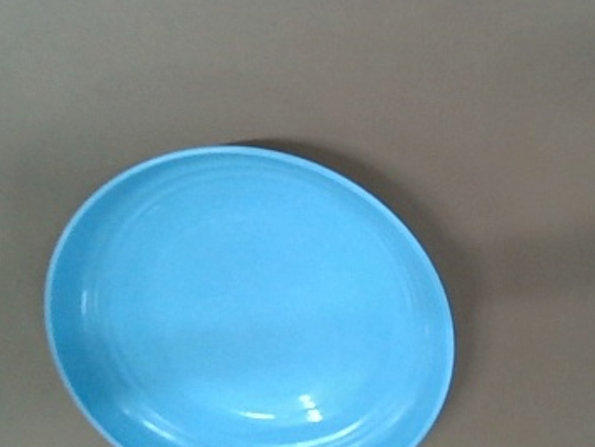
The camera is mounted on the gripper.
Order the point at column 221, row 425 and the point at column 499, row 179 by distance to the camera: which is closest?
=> the point at column 499, row 179
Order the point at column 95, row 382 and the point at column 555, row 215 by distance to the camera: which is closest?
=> the point at column 555, row 215
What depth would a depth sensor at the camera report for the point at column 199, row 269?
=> about 32.9 cm
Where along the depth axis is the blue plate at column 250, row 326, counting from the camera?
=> about 33.6 cm
